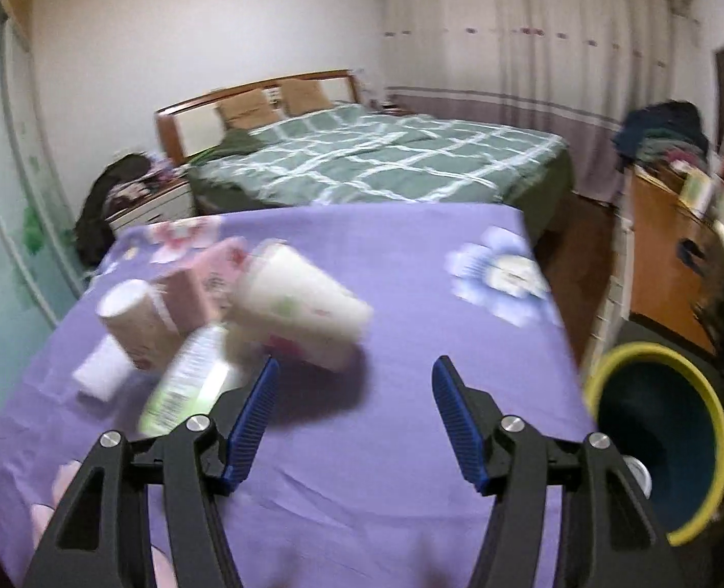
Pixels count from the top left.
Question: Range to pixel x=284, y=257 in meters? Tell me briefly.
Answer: I'd estimate 0.20m.

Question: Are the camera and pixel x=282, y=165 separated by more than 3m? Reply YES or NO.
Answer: NO

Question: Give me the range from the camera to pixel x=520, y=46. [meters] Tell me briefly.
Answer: It's about 1.85m away.

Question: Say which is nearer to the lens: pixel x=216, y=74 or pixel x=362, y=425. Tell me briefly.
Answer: Should be pixel x=362, y=425.

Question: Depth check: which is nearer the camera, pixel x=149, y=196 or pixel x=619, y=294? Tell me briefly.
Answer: Pixel x=619, y=294, it seems.

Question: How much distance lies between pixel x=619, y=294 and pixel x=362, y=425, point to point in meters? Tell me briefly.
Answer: It comes to 0.80m.

